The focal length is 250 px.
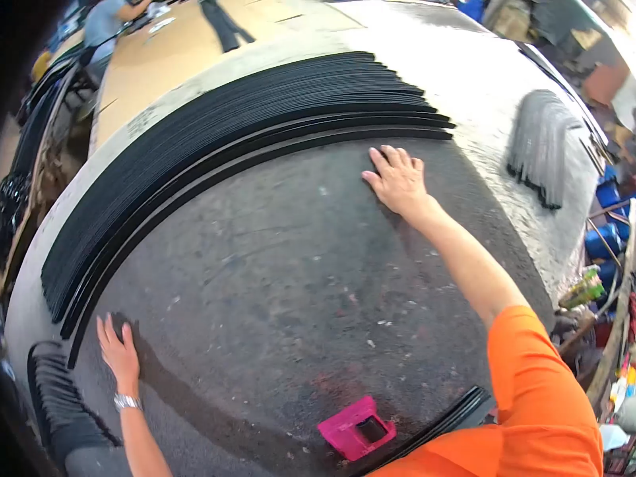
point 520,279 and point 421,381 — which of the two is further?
point 520,279

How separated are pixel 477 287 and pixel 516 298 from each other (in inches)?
2.53

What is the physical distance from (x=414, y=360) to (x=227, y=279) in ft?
1.23

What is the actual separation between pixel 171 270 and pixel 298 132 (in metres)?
0.38

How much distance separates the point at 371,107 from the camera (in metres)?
0.49

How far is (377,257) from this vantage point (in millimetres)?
434

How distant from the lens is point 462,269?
313 millimetres

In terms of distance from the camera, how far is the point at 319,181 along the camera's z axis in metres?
0.47

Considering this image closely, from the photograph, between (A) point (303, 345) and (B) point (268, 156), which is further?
(B) point (268, 156)

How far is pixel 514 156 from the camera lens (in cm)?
58.6

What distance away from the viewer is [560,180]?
1.929 ft

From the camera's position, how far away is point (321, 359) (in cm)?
39.1

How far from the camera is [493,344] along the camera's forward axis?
0.720 ft

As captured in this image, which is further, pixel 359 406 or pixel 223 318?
pixel 223 318

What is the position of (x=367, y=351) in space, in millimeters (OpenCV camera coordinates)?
(82, 200, 393)

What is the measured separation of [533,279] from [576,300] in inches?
60.64

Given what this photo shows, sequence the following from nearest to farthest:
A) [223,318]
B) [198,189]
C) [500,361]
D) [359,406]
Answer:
[500,361], [359,406], [223,318], [198,189]

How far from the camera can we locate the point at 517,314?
212 millimetres

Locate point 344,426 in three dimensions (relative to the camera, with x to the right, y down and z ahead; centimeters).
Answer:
(3.0, 31.6, 32.1)

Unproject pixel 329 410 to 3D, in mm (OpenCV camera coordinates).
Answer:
(8, 309, 363)

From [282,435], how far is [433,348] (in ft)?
1.10

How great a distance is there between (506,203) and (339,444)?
74.7cm

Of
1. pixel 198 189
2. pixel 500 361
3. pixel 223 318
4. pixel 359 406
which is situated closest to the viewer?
pixel 500 361
